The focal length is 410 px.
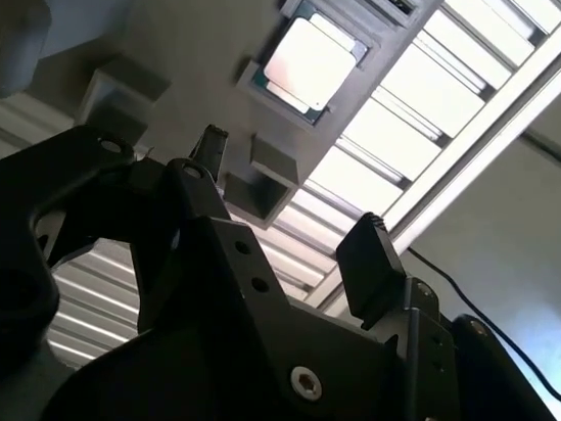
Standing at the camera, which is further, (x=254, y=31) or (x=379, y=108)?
(x=379, y=108)

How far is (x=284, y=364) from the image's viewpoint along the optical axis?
6.3 cm

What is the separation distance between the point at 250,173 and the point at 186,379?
0.22m

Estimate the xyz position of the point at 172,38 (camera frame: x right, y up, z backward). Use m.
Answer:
(-0.062, 0.099, -0.229)

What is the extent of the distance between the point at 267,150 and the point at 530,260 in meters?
1.45

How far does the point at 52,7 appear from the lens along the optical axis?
12.3cm

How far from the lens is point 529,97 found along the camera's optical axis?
10.26 inches

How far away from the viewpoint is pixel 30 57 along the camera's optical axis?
111mm

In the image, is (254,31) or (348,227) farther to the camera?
(348,227)

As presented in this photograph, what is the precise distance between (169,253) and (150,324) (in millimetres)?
16

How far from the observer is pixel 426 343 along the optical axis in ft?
0.29

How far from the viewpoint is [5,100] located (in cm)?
25.1

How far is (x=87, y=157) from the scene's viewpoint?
0.299 feet

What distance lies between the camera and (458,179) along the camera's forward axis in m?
0.29

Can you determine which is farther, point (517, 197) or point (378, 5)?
point (517, 197)

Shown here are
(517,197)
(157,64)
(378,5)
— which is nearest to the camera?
(378,5)

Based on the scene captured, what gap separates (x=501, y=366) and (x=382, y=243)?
0.05 metres

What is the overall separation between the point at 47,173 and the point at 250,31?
0.18 meters

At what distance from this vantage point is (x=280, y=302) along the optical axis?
0.251ft

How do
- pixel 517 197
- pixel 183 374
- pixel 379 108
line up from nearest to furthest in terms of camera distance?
1. pixel 183 374
2. pixel 379 108
3. pixel 517 197

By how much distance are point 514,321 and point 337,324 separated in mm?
1758

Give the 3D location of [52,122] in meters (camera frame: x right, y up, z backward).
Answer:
(-0.149, 0.058, -0.260)

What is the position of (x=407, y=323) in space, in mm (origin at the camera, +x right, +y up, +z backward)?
(30, -27, -96)
